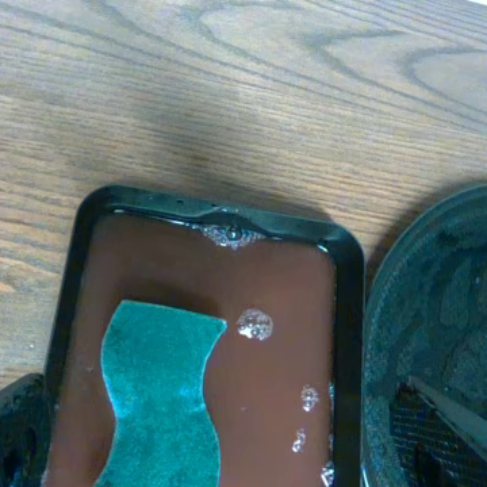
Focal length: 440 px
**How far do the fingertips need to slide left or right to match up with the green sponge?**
left: 37 mm

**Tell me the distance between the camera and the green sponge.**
261 mm

